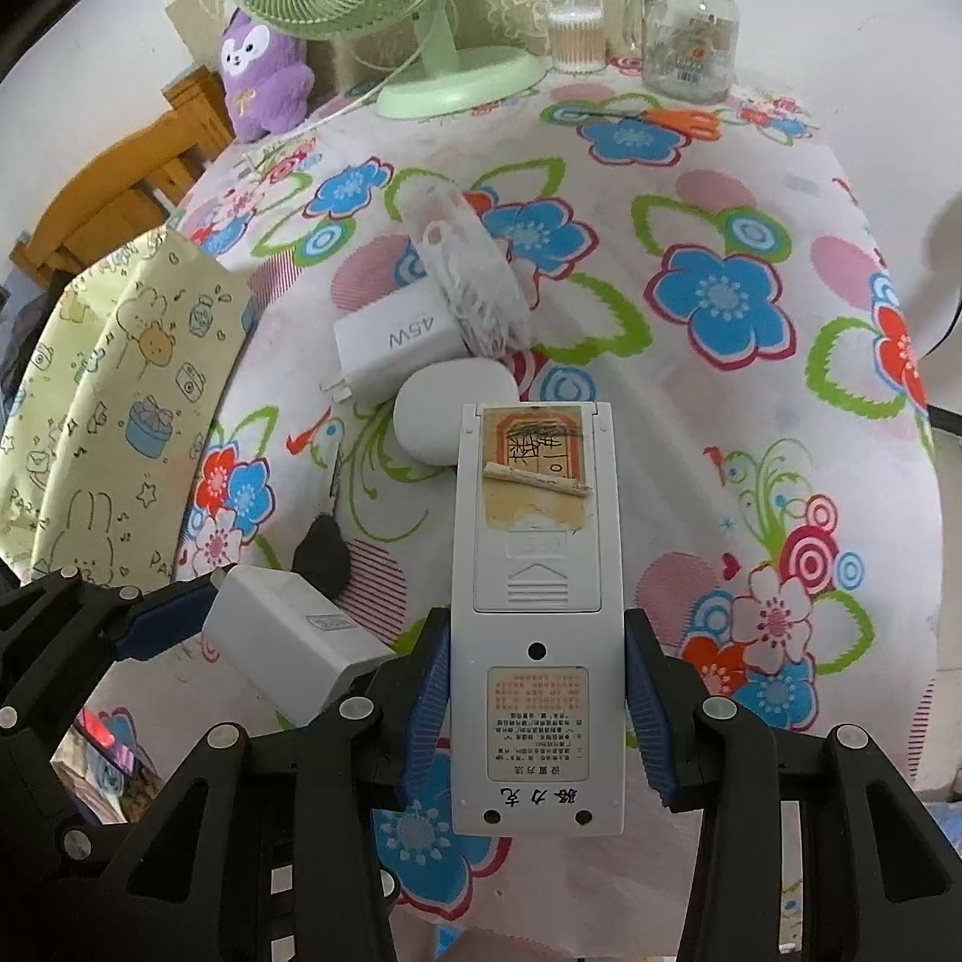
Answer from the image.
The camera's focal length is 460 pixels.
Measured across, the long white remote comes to 4 cm.
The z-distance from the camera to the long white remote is 10 cm.
